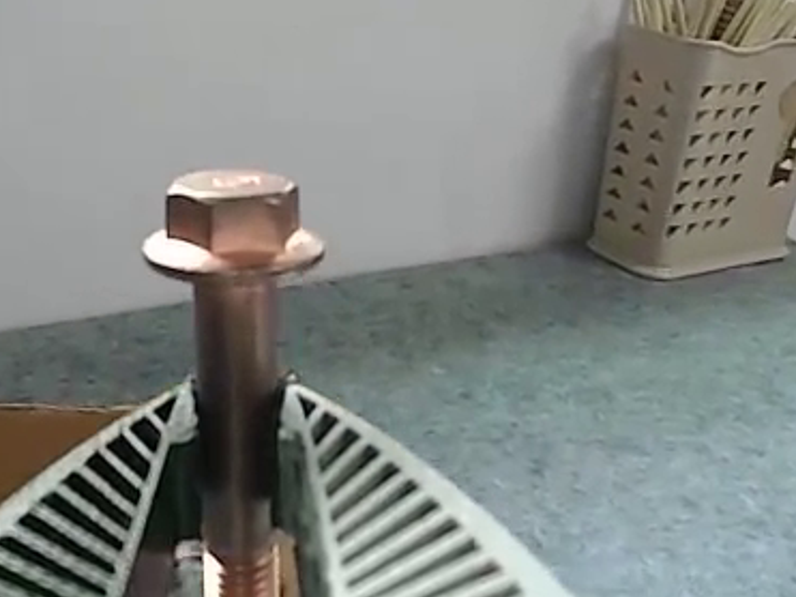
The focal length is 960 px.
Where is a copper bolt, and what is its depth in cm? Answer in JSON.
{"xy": [232, 235], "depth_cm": 10.7}
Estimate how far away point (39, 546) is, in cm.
9.5
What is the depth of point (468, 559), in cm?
9.1
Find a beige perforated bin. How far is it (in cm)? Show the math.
Position in the image: (713, 121)
Endpoints: (696, 273), (731, 48)
Size in the image = √((731 − 696)² + (273 − 48)²) = 228 px
Actual size ≈ 15.7 cm
Distance from the camera = focal length × actual size / size in the image = 960 × 15.7 / 228 = 66.1 cm
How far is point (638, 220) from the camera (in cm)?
65.9
